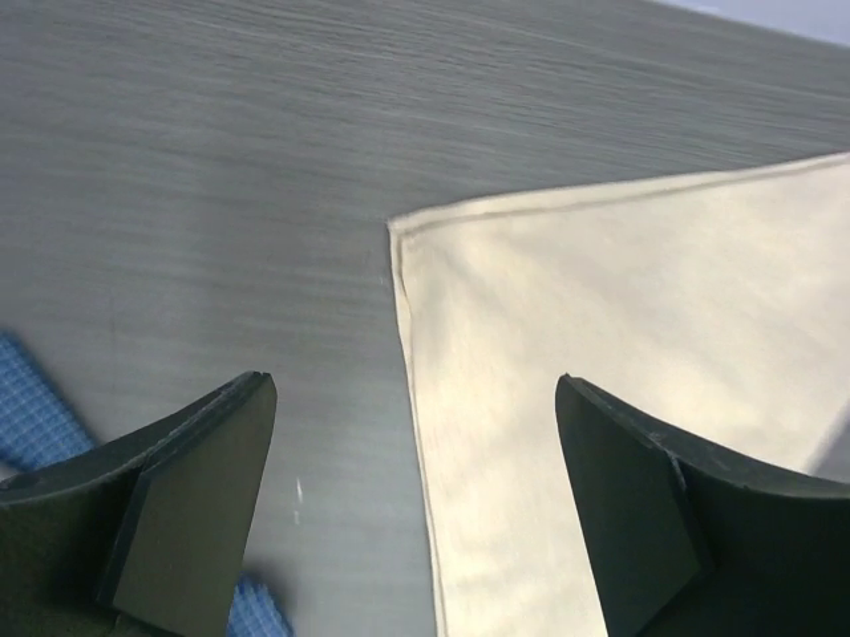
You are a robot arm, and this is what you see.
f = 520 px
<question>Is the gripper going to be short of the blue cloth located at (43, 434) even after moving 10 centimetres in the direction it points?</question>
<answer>no</answer>
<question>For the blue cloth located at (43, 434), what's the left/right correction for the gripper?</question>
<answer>left 217 millimetres</answer>
